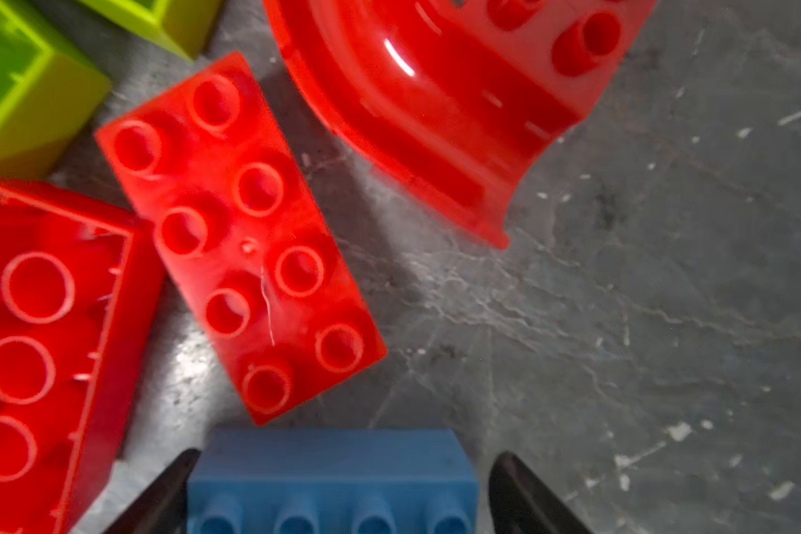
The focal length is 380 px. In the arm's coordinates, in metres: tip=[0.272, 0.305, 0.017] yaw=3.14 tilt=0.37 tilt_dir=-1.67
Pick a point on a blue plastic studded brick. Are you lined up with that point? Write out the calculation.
Blue plastic studded brick: at (338, 506)
Going straight down, the gripper lands at: (348, 468)
Offset right in the image ≈ -0.002 m
Offset up in the image ≈ 0.004 m
Image right, in the arm's axes = (cos(yaw), sin(yaw)) = (cos(3.14), sin(3.14)) = (-1.000, 0.002)
Image up, in the arm's axes = (-sin(yaw), cos(yaw)) = (-0.002, -1.000)
Move = offset right × image right + offset up × image up = -0.002 × (-1.000, 0.002) + 0.004 × (-0.002, -1.000) = (0.002, -0.004) m
Goal = tip + move = (0.272, 0.305) + (0.002, -0.004) = (0.274, 0.301) m
Length of the move = √(0.002² + (-0.004)²) = 0.004 m
Lined up (within 0.02 m)? 0.004 < 0.02, so yes
